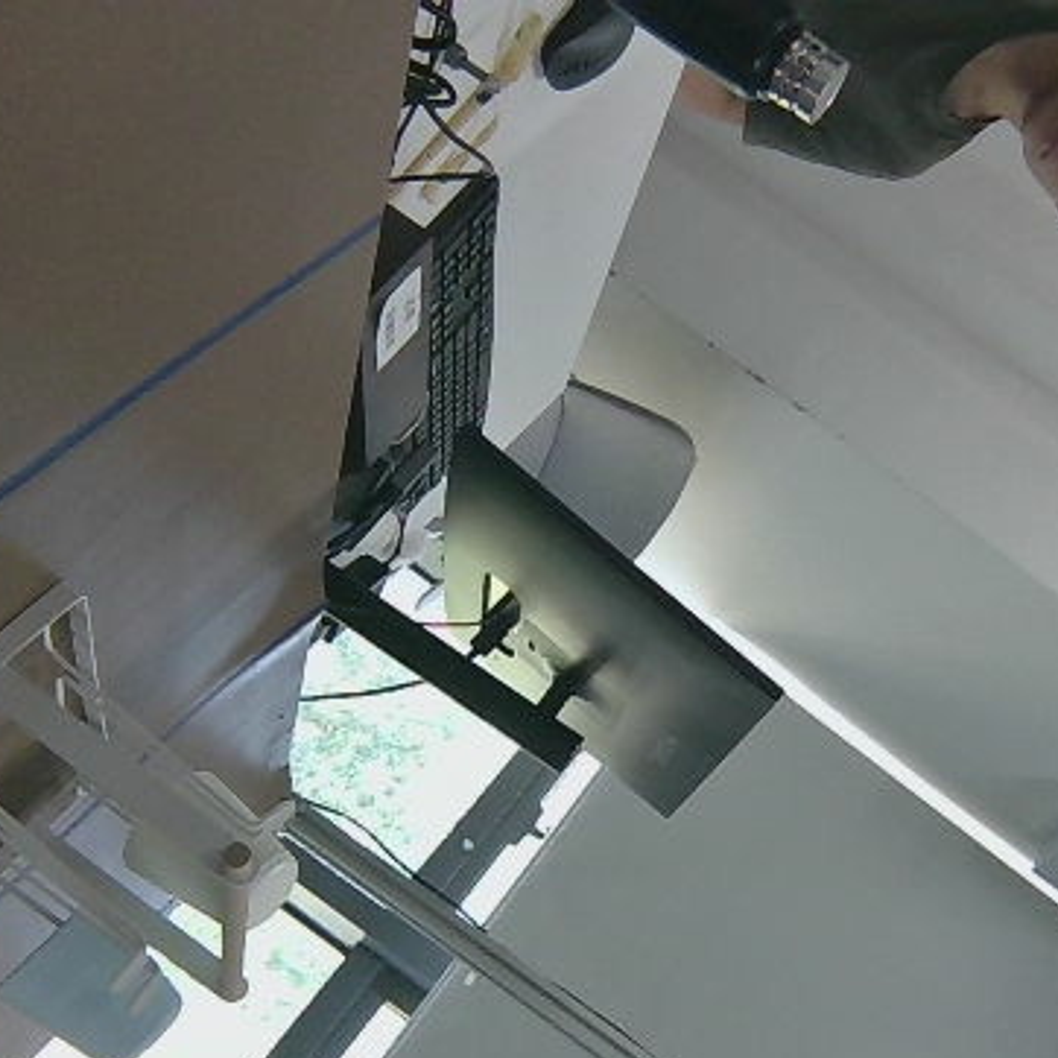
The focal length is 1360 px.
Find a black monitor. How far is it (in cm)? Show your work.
Pixel: (583, 629)
Edge pixels: (445, 518), (723, 755)
Apparent span = sqrt((723 - 445)^2 + (755 - 518)^2) = 365 px
Actual span: about 31.2 cm
Depth = focal length * actual span / apparent span = 1360 * 31.2 / 365 = 116.3 cm
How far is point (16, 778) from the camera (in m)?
0.803
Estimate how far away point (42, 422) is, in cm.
59.3
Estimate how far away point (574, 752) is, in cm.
123.7
